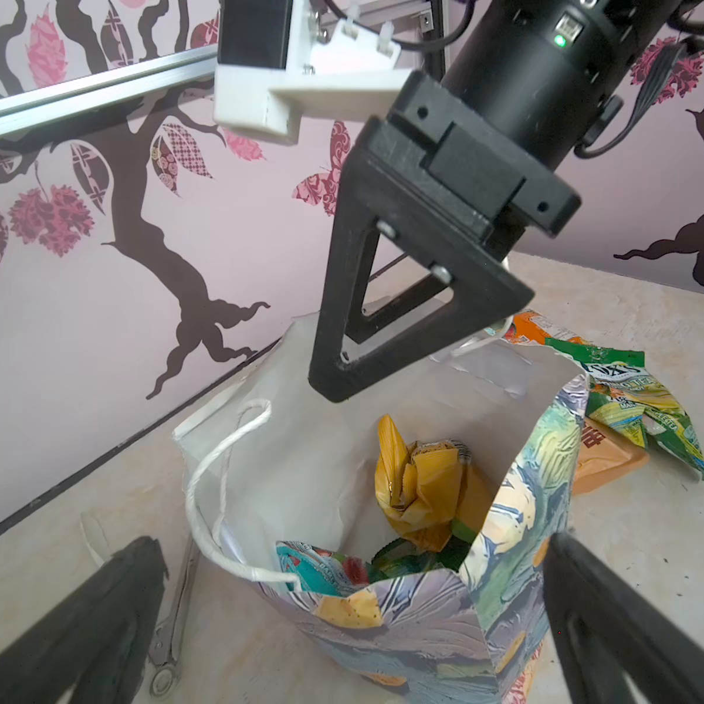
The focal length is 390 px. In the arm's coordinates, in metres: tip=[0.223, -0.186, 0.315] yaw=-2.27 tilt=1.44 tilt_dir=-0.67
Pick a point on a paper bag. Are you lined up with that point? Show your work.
Paper bag: at (441, 634)
Spot straight below the gripper: below the picture
Error right in the picture ≈ 0.018 m
Error up in the picture ≈ 0.025 m
Picture right, in the arm's axes = (cos(yaw), sin(yaw)) = (cos(-2.27), sin(-2.27)) = (-0.644, -0.765)
Picture up, in the arm's axes = (-sin(yaw), cos(yaw)) = (0.765, -0.644)
Move = error right × picture right + error up × picture up = 0.018 × (-0.644, -0.765) + 0.025 × (0.765, -0.644) = (0.008, -0.030) m
New position = tip + move = (0.223, -0.186) + (0.008, -0.030) = (0.231, -0.216) m
Length of the move = √(0.008² + (-0.030)²) = 0.031 m
Lined up (within 0.02 m)? 0.031 ≥ 0.02, so no
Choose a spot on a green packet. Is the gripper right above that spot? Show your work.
Green packet: at (632, 404)
Spot straight below the gripper: below the picture
Error right in the picture ≈ 0.241 m
Error up in the picture ≈ 0.235 m
Picture right, in the arm's axes = (cos(yaw), sin(yaw)) = (cos(-2.27), sin(-2.27)) = (-0.644, -0.765)
Picture up, in the arm's axes = (-sin(yaw), cos(yaw)) = (0.765, -0.644)
Move = error right × picture right + error up × picture up = 0.241 × (-0.644, -0.765) + 0.235 × (0.765, -0.644) = (0.025, -0.336) m
New position = tip + move = (0.223, -0.186) + (0.025, -0.336) = (0.248, -0.522) m
Length of the move = √(0.025² + (-0.336)²) = 0.337 m
Lined up (within 0.02 m)? 0.337 ≥ 0.02, so no
